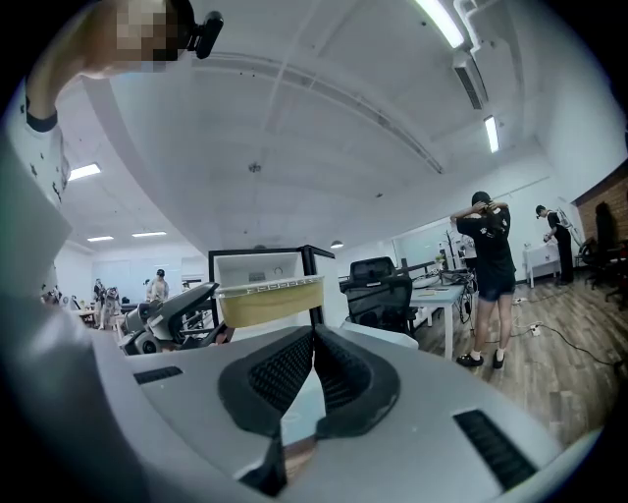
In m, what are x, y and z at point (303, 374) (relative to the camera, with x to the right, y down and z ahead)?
(-0.008, 0.086, 0.088)

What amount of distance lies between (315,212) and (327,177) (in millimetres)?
1441

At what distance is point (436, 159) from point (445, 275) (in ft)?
11.326

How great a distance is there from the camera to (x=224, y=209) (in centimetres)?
335.5

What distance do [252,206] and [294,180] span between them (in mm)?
1341

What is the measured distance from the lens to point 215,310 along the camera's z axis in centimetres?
47.3

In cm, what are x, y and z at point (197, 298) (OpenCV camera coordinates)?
(-14.5, 5.6, 15.2)

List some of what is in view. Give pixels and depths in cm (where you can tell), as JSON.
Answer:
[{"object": "container", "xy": [270, 300], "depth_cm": 16.5}, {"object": "fridge", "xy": [260, 264]}]

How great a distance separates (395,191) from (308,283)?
5125 mm

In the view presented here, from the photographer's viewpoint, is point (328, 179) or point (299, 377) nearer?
point (299, 377)

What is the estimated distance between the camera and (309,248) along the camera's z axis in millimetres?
671

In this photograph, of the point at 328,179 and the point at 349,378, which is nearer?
the point at 349,378

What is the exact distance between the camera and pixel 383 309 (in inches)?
38.19

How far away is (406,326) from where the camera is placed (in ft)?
3.059

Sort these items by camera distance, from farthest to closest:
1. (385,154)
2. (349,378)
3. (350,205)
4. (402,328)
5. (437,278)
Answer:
(350,205) → (385,154) → (437,278) → (402,328) → (349,378)

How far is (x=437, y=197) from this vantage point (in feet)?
11.567

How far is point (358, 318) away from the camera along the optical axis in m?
1.056

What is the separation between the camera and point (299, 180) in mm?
3195
